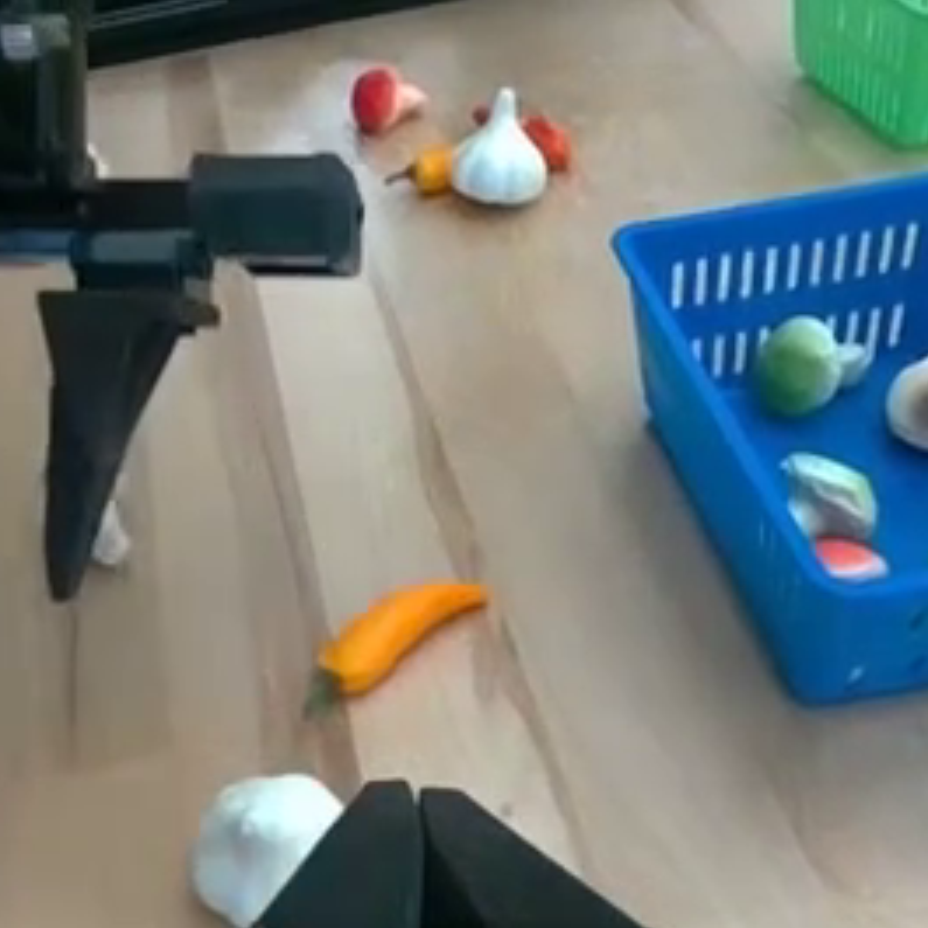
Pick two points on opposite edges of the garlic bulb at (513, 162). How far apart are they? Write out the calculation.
Actual span ≈ 3.4 cm
Endpoints: (476, 135), (546, 187)
Apparent span = √((546 - 476)² + (187 - 135)²) = 87 px
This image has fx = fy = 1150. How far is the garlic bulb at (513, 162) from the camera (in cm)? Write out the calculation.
Distance from the camera = focal length × actual span / apparent span = 1150 × 3.4 / 87 = 44.9 cm
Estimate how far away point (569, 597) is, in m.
0.31
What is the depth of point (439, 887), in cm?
8.4
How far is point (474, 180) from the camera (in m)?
0.44
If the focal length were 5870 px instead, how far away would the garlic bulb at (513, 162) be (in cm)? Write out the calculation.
Distance from the camera = focal length × actual span / apparent span = 5870 × 3.4 / 87 = 229.4 cm
